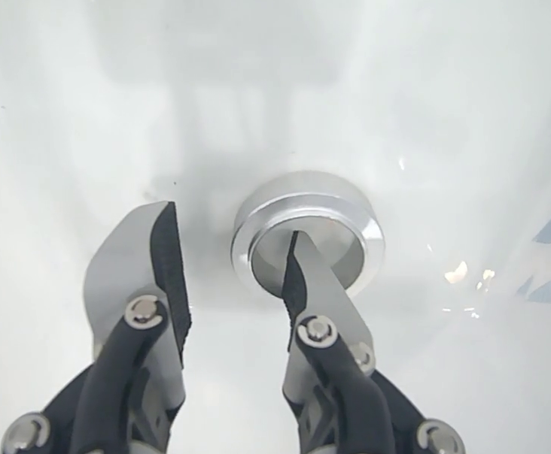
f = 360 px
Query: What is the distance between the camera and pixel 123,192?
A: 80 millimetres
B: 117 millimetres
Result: B
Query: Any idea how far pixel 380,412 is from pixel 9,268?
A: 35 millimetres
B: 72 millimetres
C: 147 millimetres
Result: C
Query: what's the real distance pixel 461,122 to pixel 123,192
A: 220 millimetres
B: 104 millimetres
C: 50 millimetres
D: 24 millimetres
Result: B
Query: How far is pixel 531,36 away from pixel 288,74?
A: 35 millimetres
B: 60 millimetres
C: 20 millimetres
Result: B
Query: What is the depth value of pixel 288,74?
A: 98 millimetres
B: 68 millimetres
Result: A
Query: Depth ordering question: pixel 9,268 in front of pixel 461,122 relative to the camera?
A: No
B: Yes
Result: A
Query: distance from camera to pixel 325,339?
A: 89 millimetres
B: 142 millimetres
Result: A
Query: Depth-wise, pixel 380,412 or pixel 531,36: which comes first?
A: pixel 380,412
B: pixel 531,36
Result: A
